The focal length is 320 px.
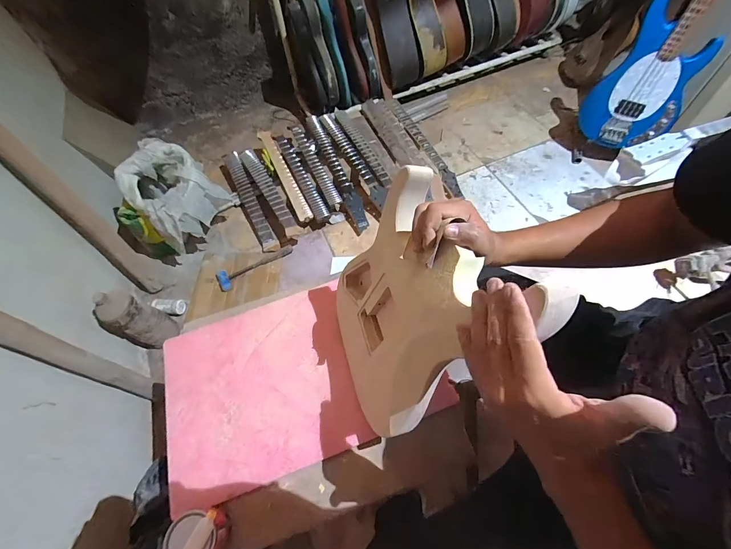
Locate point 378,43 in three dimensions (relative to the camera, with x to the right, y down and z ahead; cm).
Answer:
(5.6, -100.3, 138.6)

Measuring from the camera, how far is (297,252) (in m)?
1.267

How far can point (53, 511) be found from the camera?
0.620 m

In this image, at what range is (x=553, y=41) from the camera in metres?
1.705

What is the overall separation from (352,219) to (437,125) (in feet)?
2.238

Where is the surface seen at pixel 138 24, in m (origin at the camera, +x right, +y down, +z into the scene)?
(-0.913, -1.007, 1.284)

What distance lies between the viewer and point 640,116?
1.202m

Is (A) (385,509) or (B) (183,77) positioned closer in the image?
(A) (385,509)

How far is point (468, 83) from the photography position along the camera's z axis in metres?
1.668

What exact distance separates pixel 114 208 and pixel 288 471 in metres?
1.238

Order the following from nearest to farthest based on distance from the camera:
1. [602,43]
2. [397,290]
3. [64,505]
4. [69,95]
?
[397,290]
[64,505]
[69,95]
[602,43]

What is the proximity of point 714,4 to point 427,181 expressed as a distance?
53.97 inches

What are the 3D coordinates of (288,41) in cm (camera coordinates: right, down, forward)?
(-32.8, -99.6, 136.3)

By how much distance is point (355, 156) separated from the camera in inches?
54.50

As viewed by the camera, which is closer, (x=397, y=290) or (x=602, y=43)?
(x=397, y=290)

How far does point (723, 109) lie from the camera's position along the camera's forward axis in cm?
119.5

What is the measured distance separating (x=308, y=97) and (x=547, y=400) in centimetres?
161.3

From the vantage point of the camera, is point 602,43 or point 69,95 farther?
point 602,43

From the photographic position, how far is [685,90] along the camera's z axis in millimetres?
1137

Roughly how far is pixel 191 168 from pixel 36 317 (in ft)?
2.006

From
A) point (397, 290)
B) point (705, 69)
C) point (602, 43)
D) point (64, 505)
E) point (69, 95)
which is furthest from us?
point (602, 43)

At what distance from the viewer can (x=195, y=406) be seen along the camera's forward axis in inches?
24.64

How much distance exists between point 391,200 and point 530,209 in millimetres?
1069
